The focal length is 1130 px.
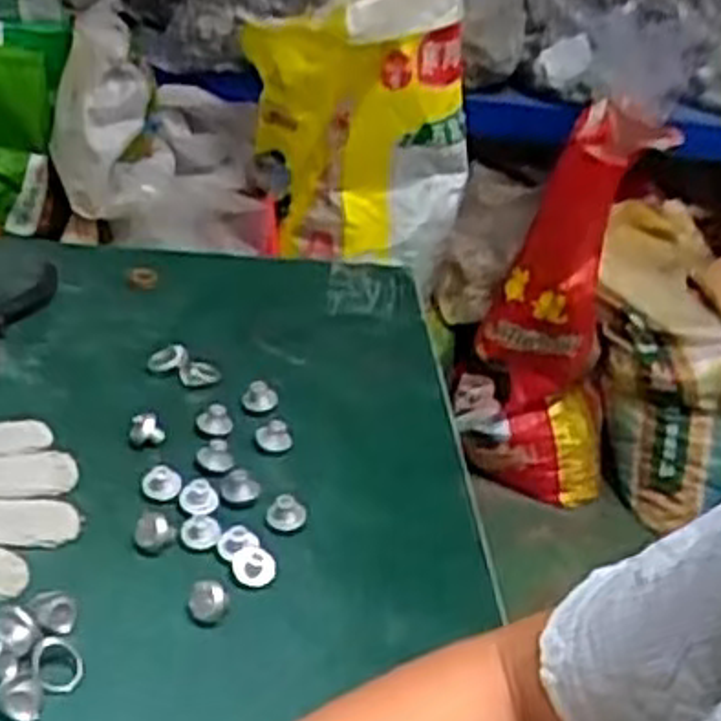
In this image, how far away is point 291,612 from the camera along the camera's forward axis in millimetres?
549

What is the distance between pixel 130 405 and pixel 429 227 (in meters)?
1.096

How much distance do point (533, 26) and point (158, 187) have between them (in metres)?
0.741

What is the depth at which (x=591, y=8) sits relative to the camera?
2028 millimetres

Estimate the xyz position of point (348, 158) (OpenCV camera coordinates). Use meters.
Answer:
(-0.019, -0.283, 1.633)

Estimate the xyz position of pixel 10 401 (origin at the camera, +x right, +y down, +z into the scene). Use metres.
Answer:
(-0.211, 0.024, 0.663)

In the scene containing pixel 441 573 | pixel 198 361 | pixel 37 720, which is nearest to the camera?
pixel 37 720

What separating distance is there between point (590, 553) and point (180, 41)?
106.7 cm

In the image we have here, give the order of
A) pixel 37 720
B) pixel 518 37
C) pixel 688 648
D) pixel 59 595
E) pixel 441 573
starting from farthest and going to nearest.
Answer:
pixel 518 37 → pixel 441 573 → pixel 59 595 → pixel 37 720 → pixel 688 648

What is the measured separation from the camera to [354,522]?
23.72 inches

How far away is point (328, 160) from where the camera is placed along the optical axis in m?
1.725

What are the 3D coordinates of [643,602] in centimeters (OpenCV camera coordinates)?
(8.9, 7.7, 36.1)

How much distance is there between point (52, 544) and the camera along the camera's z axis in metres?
0.555

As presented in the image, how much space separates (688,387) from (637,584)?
5.244ft

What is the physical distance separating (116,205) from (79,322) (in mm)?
920

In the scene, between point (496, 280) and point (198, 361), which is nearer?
point (198, 361)

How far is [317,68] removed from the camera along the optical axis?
5.165 feet

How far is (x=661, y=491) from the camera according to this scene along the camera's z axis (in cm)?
197.7

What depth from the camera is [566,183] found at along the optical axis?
1715mm

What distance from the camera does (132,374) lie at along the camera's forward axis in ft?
2.310

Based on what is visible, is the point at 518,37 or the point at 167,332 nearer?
the point at 167,332

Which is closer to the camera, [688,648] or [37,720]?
[688,648]

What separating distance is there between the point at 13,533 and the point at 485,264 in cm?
143.9
